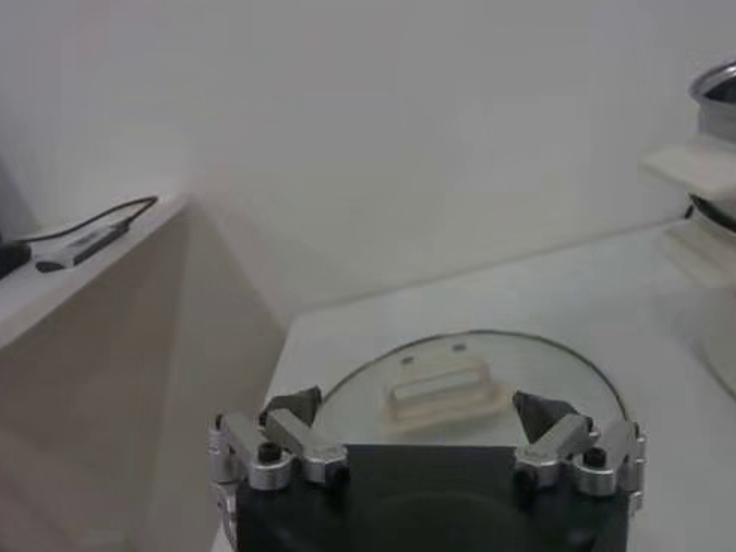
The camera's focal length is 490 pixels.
Q1. Depth to the surface at 258,72, please.
Options: 56 cm | 27 cm
A1. 56 cm

Q2. Looking at this photo, is the surface at 711,486 farther from the camera than the surface at 375,47?
Options: Yes | No
A2. No

Q3. i need the depth for the surface at 33,98
Options: 109 cm | 58 cm
A3. 58 cm

